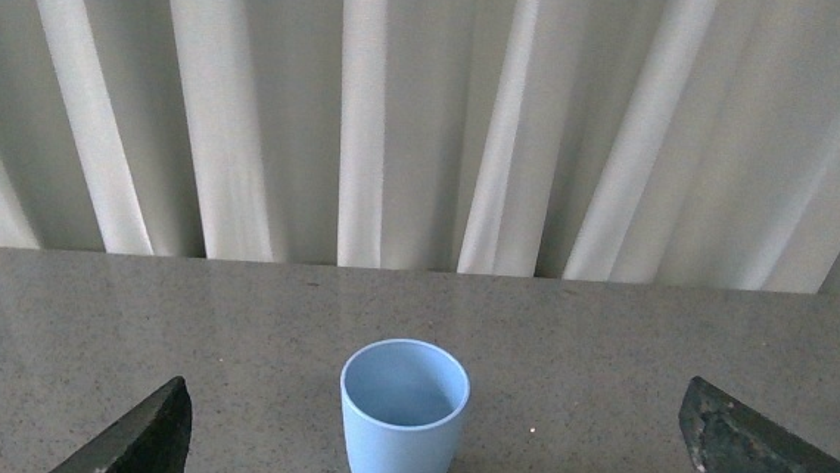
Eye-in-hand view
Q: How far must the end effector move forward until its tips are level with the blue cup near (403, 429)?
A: ~15.8 cm
